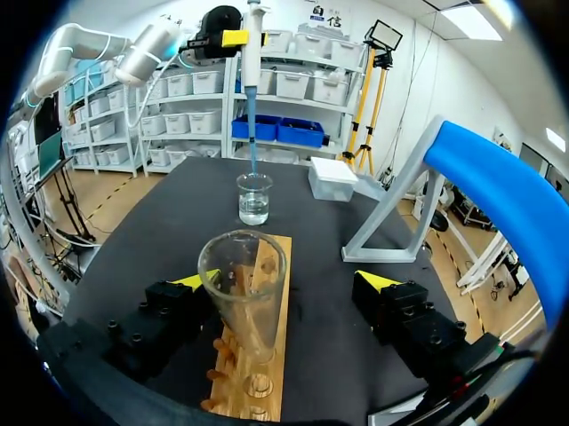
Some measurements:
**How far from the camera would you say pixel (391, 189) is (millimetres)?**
Estimated at 239mm.

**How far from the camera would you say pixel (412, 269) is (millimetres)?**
Estimated at 297mm.

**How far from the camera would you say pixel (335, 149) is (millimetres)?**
Estimated at 1703mm.

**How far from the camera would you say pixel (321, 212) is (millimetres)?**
Estimated at 423mm.

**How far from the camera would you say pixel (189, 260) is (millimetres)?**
Estimated at 266mm.

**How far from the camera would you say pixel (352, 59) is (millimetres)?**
Estimated at 1190mm.

